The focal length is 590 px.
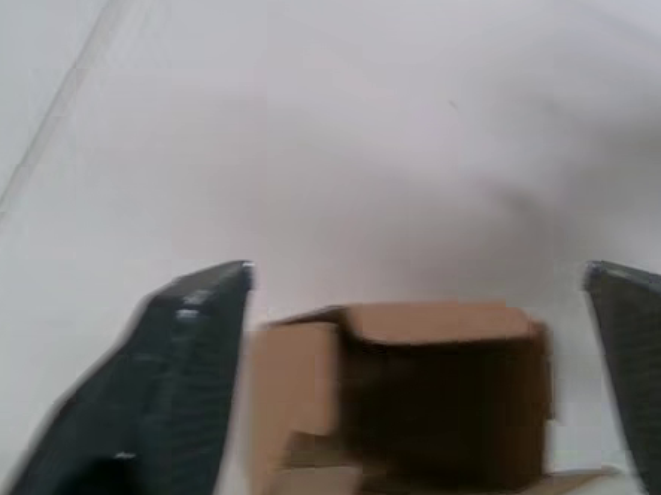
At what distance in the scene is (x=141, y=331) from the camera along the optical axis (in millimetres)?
70

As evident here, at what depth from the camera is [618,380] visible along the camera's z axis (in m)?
0.089

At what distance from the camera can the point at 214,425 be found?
78 millimetres

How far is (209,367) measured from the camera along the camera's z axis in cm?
7.5

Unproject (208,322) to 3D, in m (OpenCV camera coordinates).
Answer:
(-0.015, 0.009, 0.076)

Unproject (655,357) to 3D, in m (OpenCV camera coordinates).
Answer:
(0.043, 0.014, 0.075)

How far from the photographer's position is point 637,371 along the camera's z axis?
82mm

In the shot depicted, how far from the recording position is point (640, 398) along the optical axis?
81mm

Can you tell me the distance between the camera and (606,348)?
9.4 centimetres

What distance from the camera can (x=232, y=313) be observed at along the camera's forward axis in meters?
0.087

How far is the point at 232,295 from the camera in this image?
0.287 feet
